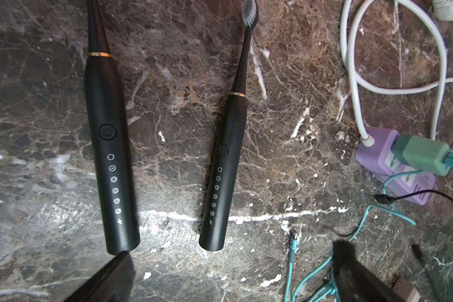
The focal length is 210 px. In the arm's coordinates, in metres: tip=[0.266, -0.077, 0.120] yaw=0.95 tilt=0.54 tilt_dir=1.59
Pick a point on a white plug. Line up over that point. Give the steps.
White plug: pixel (451, 8)
Spot straight below the gripper: (181, 186)
Error right in the image ≈ 0.379 m
Error up in the image ≈ 0.199 m
Image right, in the arm's axes = (cos(yaw), sin(yaw)) = (cos(0.95), sin(0.95)) = (0.582, 0.813)
Image up, in the arm's axes = (-sin(yaw), cos(yaw)) = (-0.813, 0.582)
Move = error right * image right + error up * image up = 0.379 * (0.582, 0.813) + 0.199 * (-0.813, 0.582) = (0.059, 0.424) m
Target = tip + move = (0.266, -0.077) + (0.059, 0.424) = (0.325, 0.347) m
Length of the move = sqrt(0.059^2 + 0.424^2) = 0.428 m
Lined up to begin with (within 0.02 m)? 0.428 >= 0.02, so no
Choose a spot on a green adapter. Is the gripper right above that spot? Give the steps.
Green adapter: pixel (419, 152)
Spot straight below the gripper: (181, 186)
Error right in the image ≈ 0.260 m
Error up in the image ≈ 0.020 m
Image right, in the arm's axes = (cos(yaw), sin(yaw)) = (cos(0.95), sin(0.95)) = (0.582, 0.813)
Image up, in the arm's axes = (-sin(yaw), cos(yaw)) = (-0.813, 0.582)
Move = error right * image right + error up * image up = 0.260 * (0.582, 0.813) + 0.020 * (-0.813, 0.582) = (0.135, 0.223) m
Target = tip + move = (0.266, -0.077) + (0.135, 0.223) = (0.401, 0.146) m
Length of the move = sqrt(0.135^2 + 0.223^2) = 0.261 m
Lined up (within 0.02 m)? 0.261 >= 0.02, so no
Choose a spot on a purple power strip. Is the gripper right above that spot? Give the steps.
Purple power strip: pixel (376, 157)
Spot straight below the gripper: (181, 186)
Error right in the image ≈ 0.239 m
Error up in the image ≈ 0.009 m
Image right, in the arm's axes = (cos(yaw), sin(yaw)) = (cos(0.95), sin(0.95)) = (0.582, 0.813)
Image up, in the arm's axes = (-sin(yaw), cos(yaw)) = (-0.813, 0.582)
Move = error right * image right + error up * image up = 0.239 * (0.582, 0.813) + 0.009 * (-0.813, 0.582) = (0.132, 0.200) m
Target = tip + move = (0.266, -0.077) + (0.132, 0.200) = (0.398, 0.123) m
Length of the move = sqrt(0.132^2 + 0.200^2) = 0.240 m
Lined up (within 0.02 m)? 0.240 >= 0.02, so no
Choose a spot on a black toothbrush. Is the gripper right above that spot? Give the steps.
Black toothbrush: pixel (230, 133)
Spot straight below the gripper: (181, 186)
Error right in the image ≈ 0.039 m
Error up in the image ≈ 0.047 m
Image right, in the arm's axes = (cos(yaw), sin(yaw)) = (cos(0.95), sin(0.95)) = (0.582, 0.813)
Image up, in the arm's axes = (-sin(yaw), cos(yaw)) = (-0.813, 0.582)
Move = error right * image right + error up * image up = 0.039 * (0.582, 0.813) + 0.047 * (-0.813, 0.582) = (-0.016, 0.059) m
Target = tip + move = (0.266, -0.077) + (-0.016, 0.059) = (0.250, -0.018) m
Length of the move = sqrt((-0.016)^2 + 0.059^2) = 0.061 m
Lined up (within 0.02 m)? 0.061 >= 0.02, so no
